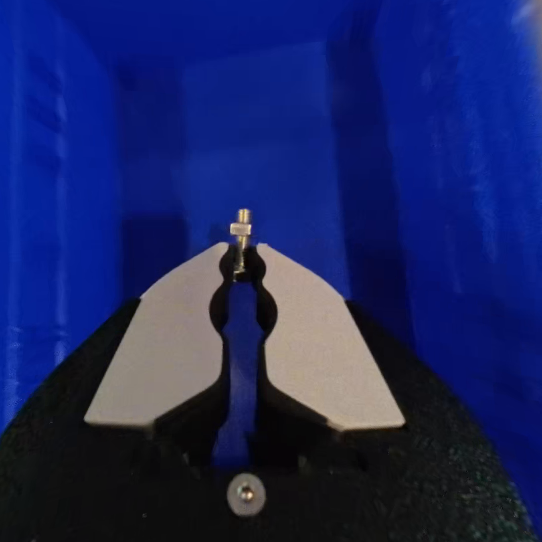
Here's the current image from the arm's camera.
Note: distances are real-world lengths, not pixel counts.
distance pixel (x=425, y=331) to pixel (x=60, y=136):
22.9 centimetres.
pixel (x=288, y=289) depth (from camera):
10.1 centimetres.
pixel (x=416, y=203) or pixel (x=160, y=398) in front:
Pixel (x=160, y=398).
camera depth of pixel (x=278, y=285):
10.2 centimetres.
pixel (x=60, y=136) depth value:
17.3 centimetres.
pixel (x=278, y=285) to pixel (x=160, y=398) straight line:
4.9 centimetres.
